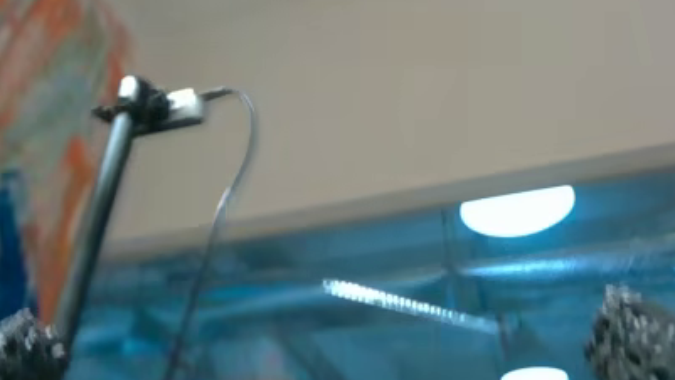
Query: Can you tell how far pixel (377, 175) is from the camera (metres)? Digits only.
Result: 1.47
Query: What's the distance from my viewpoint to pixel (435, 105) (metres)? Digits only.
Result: 1.51
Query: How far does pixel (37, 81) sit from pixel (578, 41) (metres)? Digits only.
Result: 1.45
